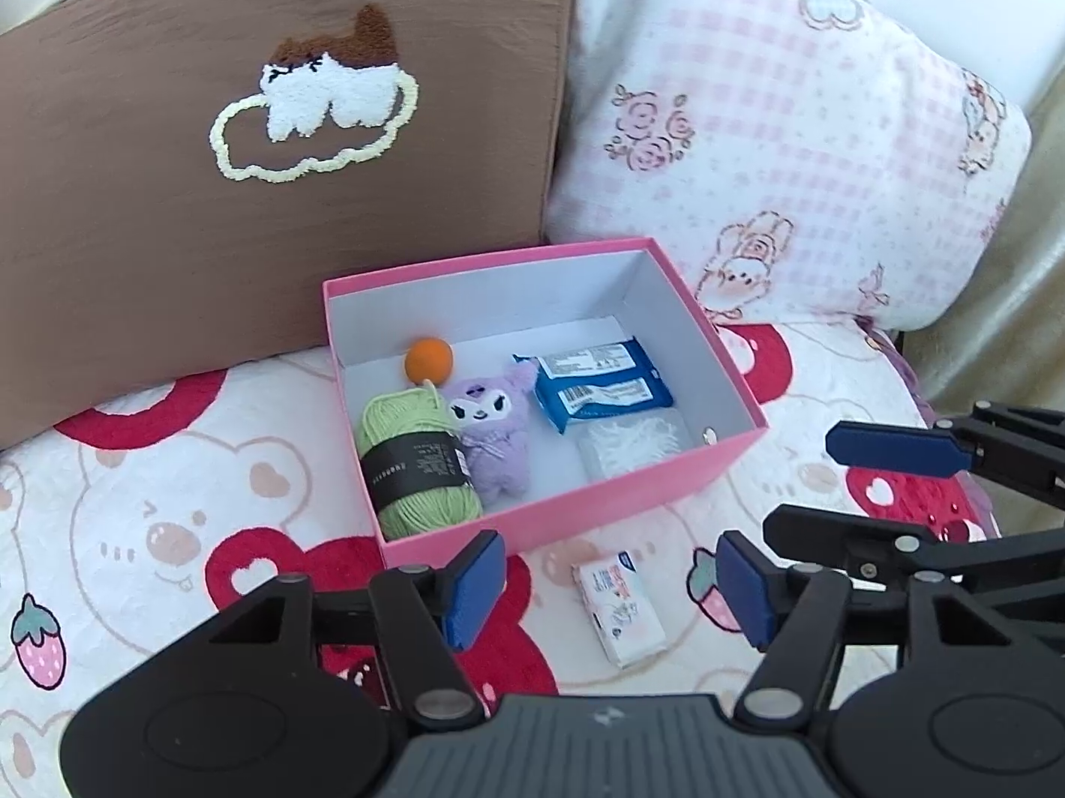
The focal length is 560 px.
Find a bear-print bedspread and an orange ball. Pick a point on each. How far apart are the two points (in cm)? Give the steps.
Bear-print bedspread: pixel (151, 534), depth ≈ 32.2 cm
Orange ball: pixel (429, 360), depth ≈ 44.2 cm
Difference in the image plane ≈ 25.2 cm
Depth difference = 44.2 − 32.2 = 12.0 cm
Distance = √(difference in the image plane² + depth difference²) = √(25.2² + 12.0²) = 27.9 cm
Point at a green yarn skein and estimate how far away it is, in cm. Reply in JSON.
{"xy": [417, 465], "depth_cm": 35.0}
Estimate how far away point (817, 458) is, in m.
0.54
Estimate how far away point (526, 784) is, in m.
0.05
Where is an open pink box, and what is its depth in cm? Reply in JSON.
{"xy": [600, 495], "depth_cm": 36.8}
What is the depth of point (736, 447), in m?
0.42
